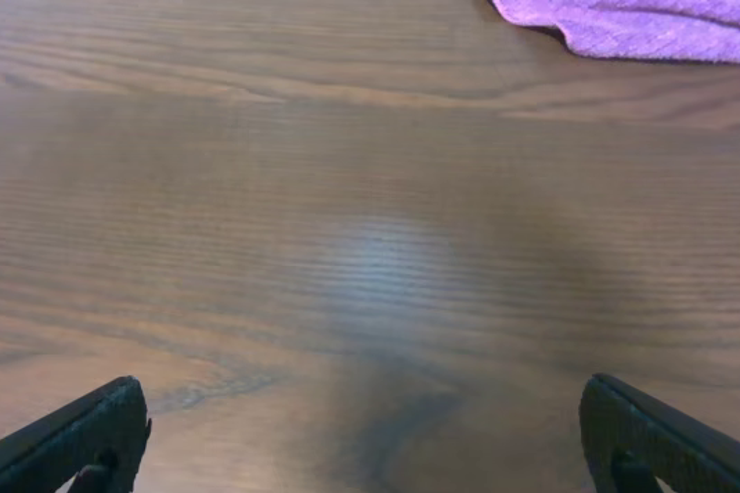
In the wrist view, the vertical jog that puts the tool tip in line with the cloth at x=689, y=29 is 8.0 cm up.
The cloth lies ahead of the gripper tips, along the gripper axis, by 25.7 cm.
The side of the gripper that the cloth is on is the right.
